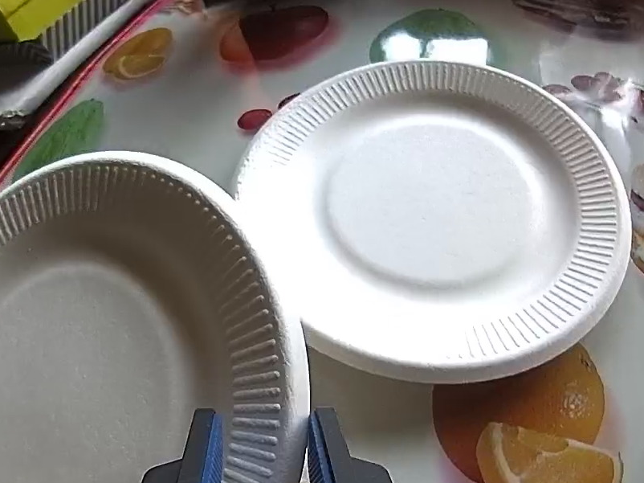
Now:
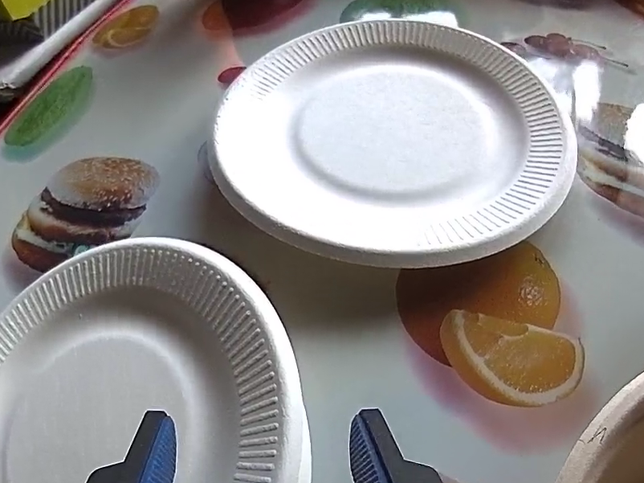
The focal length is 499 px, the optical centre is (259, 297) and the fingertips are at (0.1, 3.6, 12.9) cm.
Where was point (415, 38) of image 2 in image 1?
[455, 84]
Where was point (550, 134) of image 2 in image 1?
[603, 210]
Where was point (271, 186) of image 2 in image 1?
[300, 277]
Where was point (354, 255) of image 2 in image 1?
[392, 369]
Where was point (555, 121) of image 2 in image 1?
[609, 194]
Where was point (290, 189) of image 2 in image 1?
[320, 281]
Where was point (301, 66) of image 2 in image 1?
[330, 117]
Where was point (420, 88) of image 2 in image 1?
[461, 146]
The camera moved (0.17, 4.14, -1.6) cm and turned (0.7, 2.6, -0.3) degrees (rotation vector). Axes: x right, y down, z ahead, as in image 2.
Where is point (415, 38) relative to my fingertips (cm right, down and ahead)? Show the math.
Match in image 1: (455, 84)
Lens distortion: too large to triangulate
Depth by eye ~ 24.7 cm
Right of the camera ~ 8.9 cm
Down from the camera ~ -14.8 cm
From the fingertips = (right, down, depth) - fingertips = (8.9, -14.8, 24.7) - (0.1, 3.6, 12.9) = (8.8, -18.4, 11.8) cm
Between the fingers? no
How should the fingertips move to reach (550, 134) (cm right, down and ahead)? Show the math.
Match in image 1: (603, 210)
Lens distortion: too large to triangulate
Depth by eye ~ 19.2 cm
Right of the camera ~ 13.4 cm
Down from the camera ~ -7.5 cm
From the fingertips = (right, down, depth) - fingertips = (13.4, -7.5, 19.2) - (0.1, 3.6, 12.9) = (13.3, -11.1, 6.3) cm
Between the fingers? no
